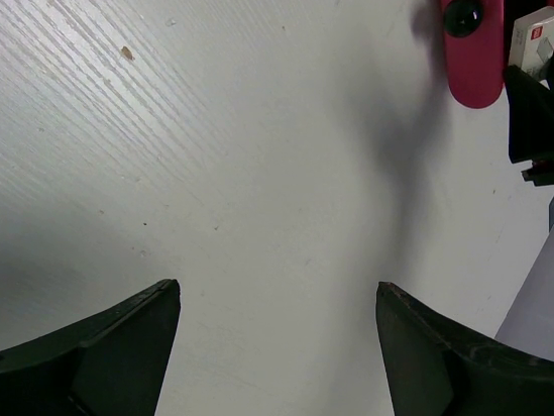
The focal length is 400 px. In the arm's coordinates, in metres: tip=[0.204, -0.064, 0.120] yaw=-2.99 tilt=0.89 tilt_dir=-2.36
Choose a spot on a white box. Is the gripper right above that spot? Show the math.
White box: at (535, 34)
Spot straight below the gripper: (143, 219)
Gap right in the image ≈ 0.289 m
Gap up in the image ≈ 0.103 m
Image right, in the arm's axes = (cos(yaw), sin(yaw)) = (cos(-2.99), sin(-2.99)) = (-0.989, -0.151)
Image up, in the arm's axes = (-sin(yaw), cos(yaw)) = (0.151, -0.989)
Move = gap right · image right + gap up · image up = 0.289 · (-0.989, -0.151) + 0.103 · (0.151, -0.989) = (-0.270, -0.146) m
Target = tip + move = (0.204, -0.064) + (-0.270, -0.146) = (-0.066, -0.210) m
Length of the move = √((-0.270)² + (-0.146)²) = 0.307 m
Lined up (within 0.02 m)? 0.307 ≥ 0.02, so no
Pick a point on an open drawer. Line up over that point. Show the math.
Open drawer: at (474, 60)
Spot straight below the gripper: (143, 219)
Gap right in the image ≈ 0.291 m
Gap up in the image ≈ 0.086 m
Image right, in the arm's axes = (cos(yaw), sin(yaw)) = (cos(-2.99), sin(-2.99)) = (-0.989, -0.151)
Image up, in the arm's axes = (-sin(yaw), cos(yaw)) = (0.151, -0.989)
Move = gap right · image right + gap up · image up = 0.291 · (-0.989, -0.151) + 0.086 · (0.151, -0.989) = (-0.275, -0.129) m
Target = tip + move = (0.204, -0.064) + (-0.275, -0.129) = (-0.071, -0.193) m
Length of the move = √((-0.275)² + (-0.129)²) = 0.304 m
Already lined up (within 0.02 m)? 0.304 ≥ 0.02, so no
